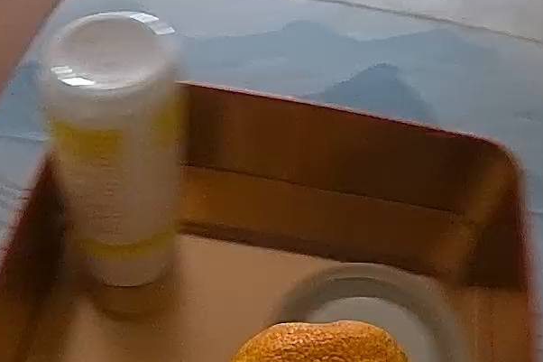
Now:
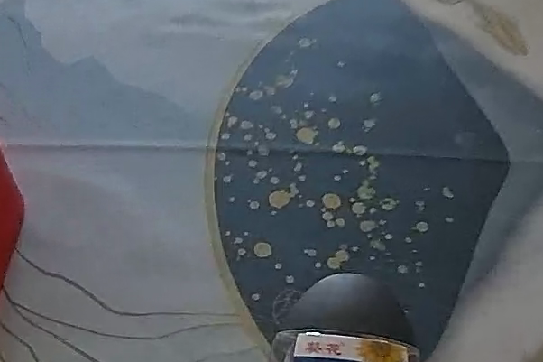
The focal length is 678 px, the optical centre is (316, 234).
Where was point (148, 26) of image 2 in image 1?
[504, 116]
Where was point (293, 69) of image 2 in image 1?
out of view
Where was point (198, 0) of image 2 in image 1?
[530, 100]
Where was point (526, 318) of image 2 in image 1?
out of view
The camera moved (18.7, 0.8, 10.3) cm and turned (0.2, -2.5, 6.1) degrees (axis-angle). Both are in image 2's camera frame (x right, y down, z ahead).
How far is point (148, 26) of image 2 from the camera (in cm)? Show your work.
Same point in image 1: (504, 116)
Lens distortion: too large to triangulate
Depth ≈ 26.8 cm
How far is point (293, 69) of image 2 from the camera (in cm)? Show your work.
Same point in image 1: out of view, so can't triangulate
Depth ≈ 25.6 cm
